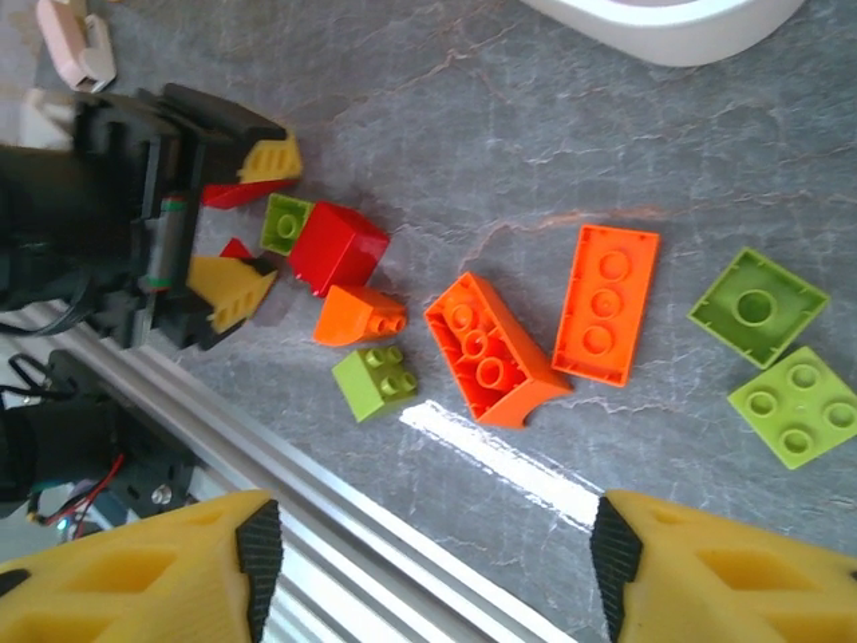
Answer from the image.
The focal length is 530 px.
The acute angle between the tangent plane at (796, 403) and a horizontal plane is 3 deg.
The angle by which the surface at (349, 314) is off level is 1 deg.
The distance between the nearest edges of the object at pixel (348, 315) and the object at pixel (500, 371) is 0.7 inches.
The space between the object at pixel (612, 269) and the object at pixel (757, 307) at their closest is 0.7 inches.
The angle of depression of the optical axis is 60 deg.
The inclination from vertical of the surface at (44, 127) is 43 deg.
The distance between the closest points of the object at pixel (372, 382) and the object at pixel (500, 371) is 1.1 inches.
